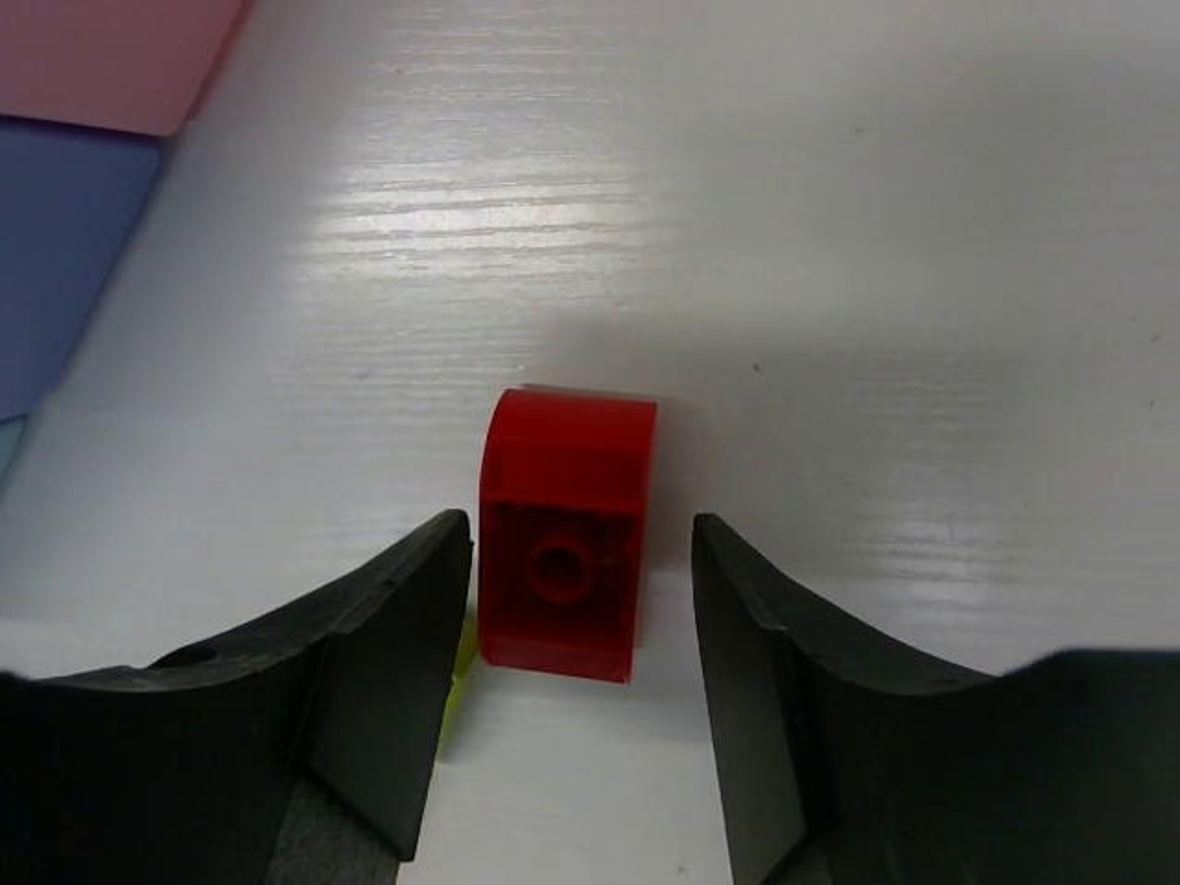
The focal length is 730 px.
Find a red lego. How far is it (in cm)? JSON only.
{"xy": [566, 456], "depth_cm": 13.6}
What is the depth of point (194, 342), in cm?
16.1
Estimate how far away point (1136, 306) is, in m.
0.133
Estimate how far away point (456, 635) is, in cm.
13.1
